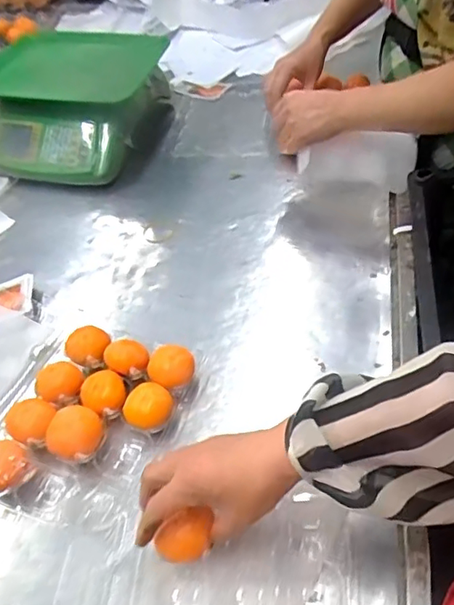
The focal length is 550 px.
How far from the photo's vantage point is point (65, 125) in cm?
93.0

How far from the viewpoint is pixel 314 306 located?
2.259ft

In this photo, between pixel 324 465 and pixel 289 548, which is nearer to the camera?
pixel 324 465

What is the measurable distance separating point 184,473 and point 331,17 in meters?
0.77

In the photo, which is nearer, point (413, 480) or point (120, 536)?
point (413, 480)

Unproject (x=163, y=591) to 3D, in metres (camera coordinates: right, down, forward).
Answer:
(-0.054, 0.248, 0.471)

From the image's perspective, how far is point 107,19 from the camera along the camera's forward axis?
1376 millimetres

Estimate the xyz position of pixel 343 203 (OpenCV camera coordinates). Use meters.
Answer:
(0.170, -0.144, 0.801)

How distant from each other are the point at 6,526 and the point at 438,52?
736 mm

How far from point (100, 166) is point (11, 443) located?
1.602 ft

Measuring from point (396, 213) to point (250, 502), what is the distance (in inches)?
19.73

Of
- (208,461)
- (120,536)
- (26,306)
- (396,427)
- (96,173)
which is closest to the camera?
(396,427)

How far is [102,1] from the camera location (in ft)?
4.66

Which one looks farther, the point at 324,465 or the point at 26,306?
the point at 26,306

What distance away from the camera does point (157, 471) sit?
0.46 m

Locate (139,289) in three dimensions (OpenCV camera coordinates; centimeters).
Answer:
(-11.5, -1.6, 74.4)

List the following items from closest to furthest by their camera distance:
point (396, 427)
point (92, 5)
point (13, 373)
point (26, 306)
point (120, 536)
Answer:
point (396, 427), point (120, 536), point (13, 373), point (26, 306), point (92, 5)

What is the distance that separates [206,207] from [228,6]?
25.21 inches

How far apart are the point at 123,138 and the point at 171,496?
2.182 ft

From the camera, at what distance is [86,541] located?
1.667 ft

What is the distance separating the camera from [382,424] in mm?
374

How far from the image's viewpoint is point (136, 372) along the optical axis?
60.9cm

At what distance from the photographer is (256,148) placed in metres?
0.92
